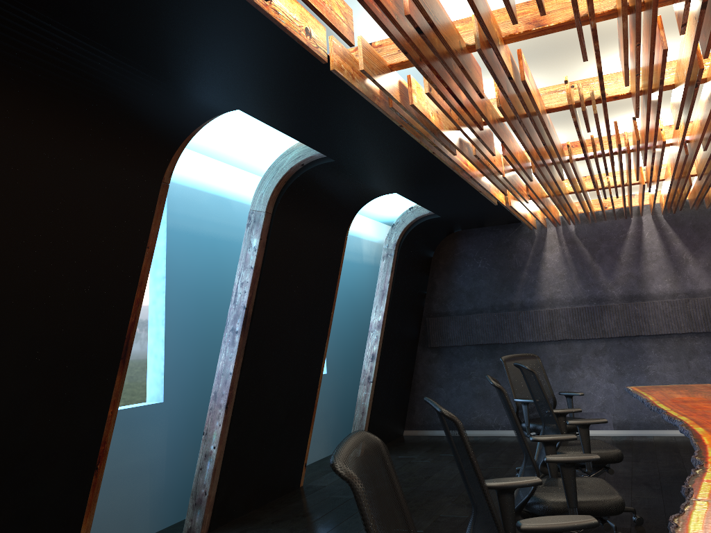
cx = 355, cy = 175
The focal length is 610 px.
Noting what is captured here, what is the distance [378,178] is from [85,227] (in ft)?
10.0

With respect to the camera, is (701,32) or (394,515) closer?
(394,515)

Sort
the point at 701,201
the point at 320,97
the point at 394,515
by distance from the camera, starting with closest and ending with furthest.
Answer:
the point at 394,515, the point at 320,97, the point at 701,201

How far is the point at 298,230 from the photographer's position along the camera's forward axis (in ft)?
19.5

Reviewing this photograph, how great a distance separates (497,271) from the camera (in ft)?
30.8

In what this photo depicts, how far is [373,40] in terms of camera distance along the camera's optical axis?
4373 mm

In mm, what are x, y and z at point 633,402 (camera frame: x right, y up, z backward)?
(3777, -3085, -8271)

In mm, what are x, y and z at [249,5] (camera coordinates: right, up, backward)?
(-495, 795, -2846)

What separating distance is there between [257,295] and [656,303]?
587cm

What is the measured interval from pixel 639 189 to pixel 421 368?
14.1ft

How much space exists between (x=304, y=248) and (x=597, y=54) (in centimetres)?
360

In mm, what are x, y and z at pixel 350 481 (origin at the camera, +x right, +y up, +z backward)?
(-11, -747, -1486)

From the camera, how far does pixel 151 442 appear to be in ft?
17.5

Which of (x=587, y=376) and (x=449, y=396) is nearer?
(x=587, y=376)

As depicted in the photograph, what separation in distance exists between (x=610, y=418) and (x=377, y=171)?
5328mm

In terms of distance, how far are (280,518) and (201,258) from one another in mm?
2567

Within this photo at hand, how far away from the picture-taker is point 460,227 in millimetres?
9496

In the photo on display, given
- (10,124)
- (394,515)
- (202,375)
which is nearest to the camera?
(394,515)

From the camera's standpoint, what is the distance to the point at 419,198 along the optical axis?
7.13m

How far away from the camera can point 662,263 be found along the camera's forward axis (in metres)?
8.48

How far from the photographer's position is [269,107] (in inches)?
161

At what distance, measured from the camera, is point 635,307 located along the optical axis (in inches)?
334

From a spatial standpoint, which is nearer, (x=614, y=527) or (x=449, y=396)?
(x=614, y=527)
